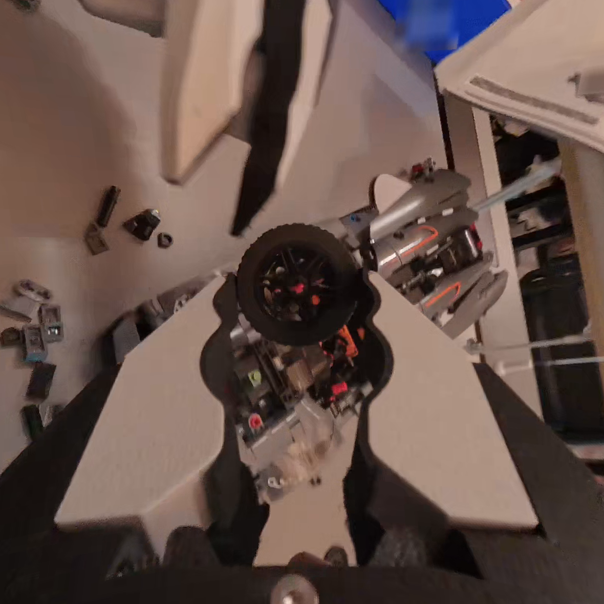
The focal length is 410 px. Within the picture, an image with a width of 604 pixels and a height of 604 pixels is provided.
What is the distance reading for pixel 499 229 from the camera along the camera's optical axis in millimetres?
627

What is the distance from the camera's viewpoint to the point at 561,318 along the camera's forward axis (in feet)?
4.004

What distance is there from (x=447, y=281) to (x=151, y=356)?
0.246 m

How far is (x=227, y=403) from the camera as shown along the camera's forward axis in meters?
0.215

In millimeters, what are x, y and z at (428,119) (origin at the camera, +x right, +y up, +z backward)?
(158, 227, -526)

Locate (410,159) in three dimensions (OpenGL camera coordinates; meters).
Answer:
(0.123, 0.160, -0.474)

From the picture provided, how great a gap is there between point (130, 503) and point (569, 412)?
1.436 meters

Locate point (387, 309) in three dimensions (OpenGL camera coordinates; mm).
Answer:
(23, -2, -111)

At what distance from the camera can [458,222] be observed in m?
0.305

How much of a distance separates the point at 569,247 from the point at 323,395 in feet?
8.178

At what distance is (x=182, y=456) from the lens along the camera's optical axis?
0.070 metres

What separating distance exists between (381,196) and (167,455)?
380 millimetres

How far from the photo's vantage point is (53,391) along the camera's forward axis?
190 millimetres

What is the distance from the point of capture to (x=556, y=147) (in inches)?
71.96

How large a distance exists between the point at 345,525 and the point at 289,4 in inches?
12.17

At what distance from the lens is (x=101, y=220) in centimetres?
21.8

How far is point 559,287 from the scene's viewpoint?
1219 mm
